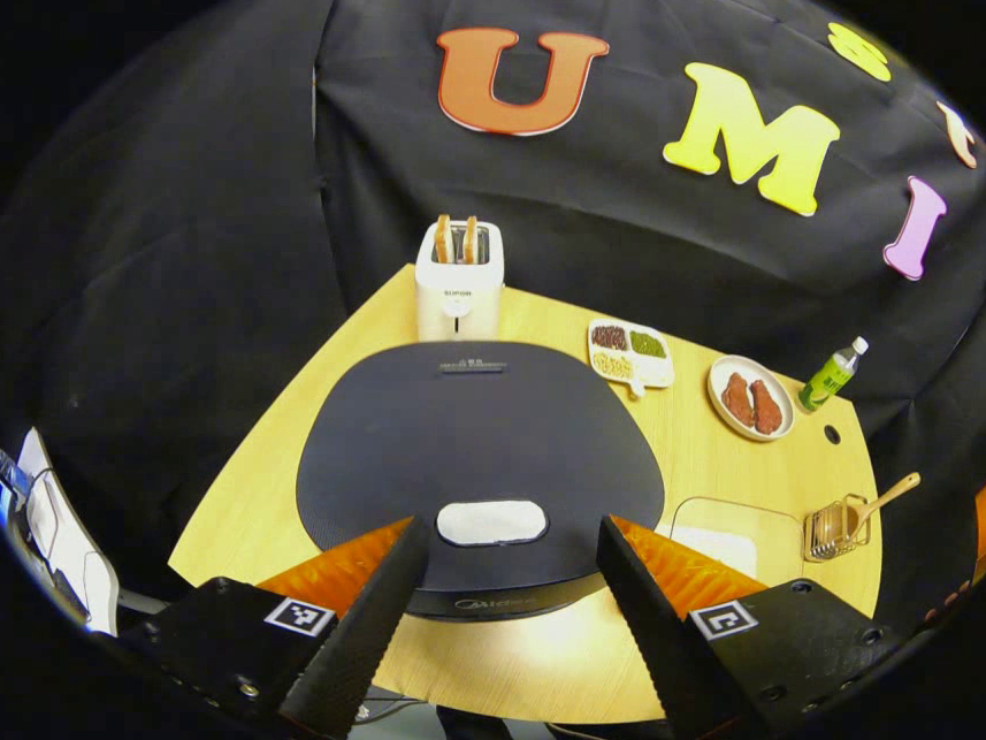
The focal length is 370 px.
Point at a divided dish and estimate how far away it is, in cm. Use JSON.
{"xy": [631, 353], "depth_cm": 60.5}
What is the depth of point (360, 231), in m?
0.72
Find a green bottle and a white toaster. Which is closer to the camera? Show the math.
Green bottle: pixel (833, 373), depth ≈ 50.4 cm
White toaster: pixel (458, 281), depth ≈ 44.6 cm
Compare the depths: 44.6 < 50.4
Closer: white toaster
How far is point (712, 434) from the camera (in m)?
0.51
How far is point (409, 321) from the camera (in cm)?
58.7
